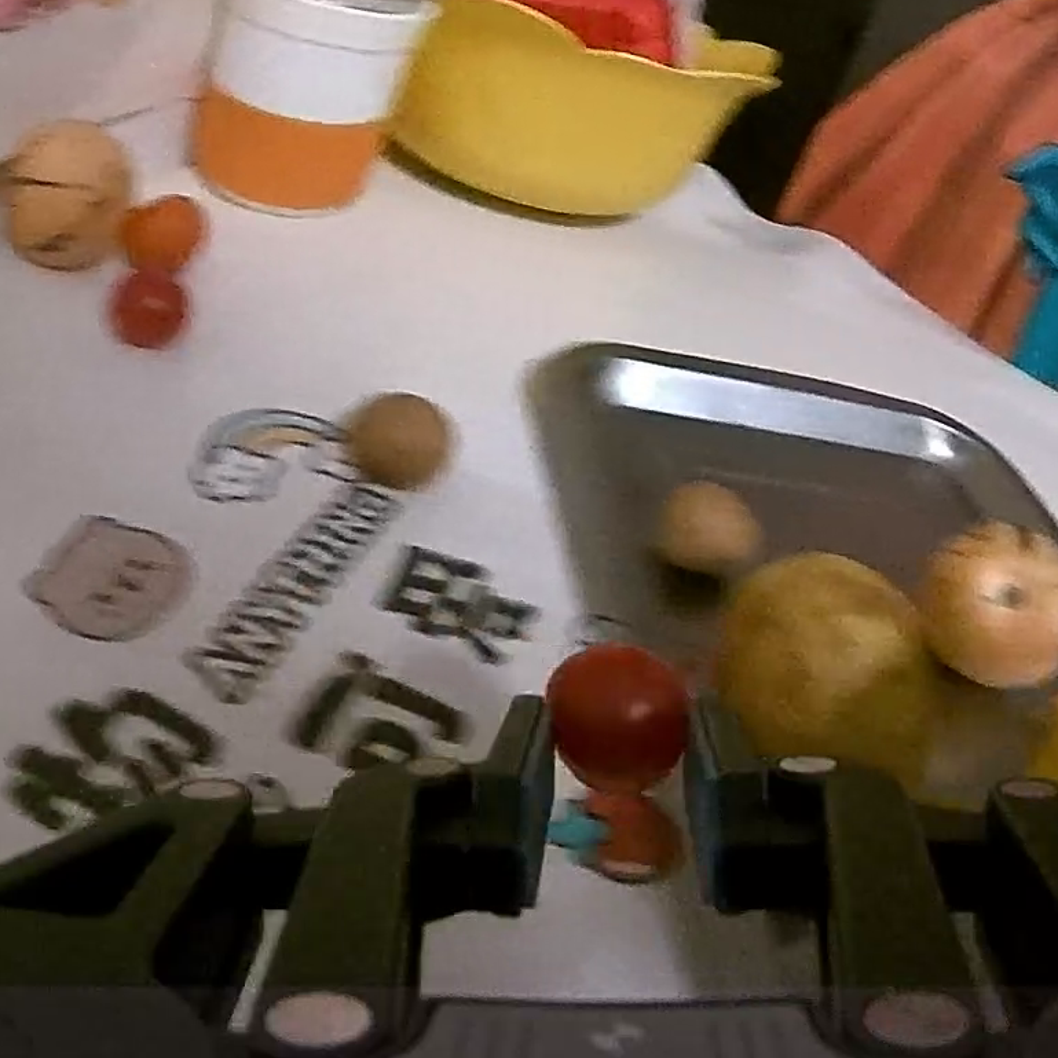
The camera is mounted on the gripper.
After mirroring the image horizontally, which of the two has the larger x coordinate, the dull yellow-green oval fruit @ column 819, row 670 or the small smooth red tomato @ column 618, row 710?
The small smooth red tomato
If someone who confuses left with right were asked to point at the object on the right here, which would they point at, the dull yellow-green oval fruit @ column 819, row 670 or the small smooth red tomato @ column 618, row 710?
The small smooth red tomato
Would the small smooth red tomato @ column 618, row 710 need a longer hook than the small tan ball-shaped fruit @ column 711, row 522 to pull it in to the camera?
No
